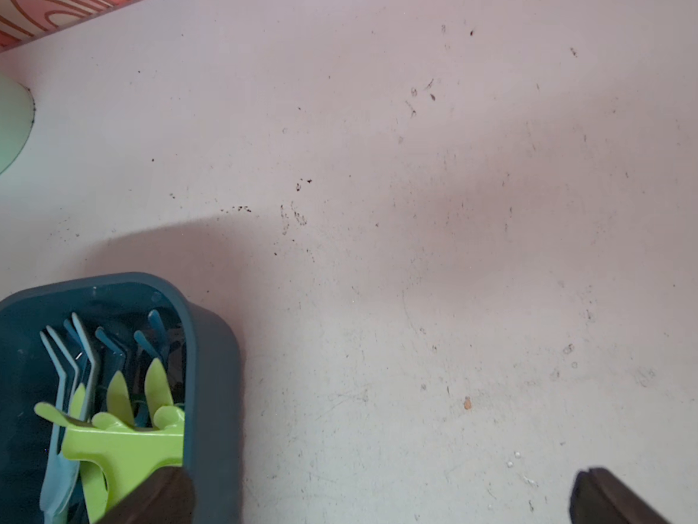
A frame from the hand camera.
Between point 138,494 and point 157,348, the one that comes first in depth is point 138,494.
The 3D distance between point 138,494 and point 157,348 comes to 20.6 cm.
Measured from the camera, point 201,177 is 32.5 cm away.
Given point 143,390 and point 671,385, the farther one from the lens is point 143,390.
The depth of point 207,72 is 35.7 cm.
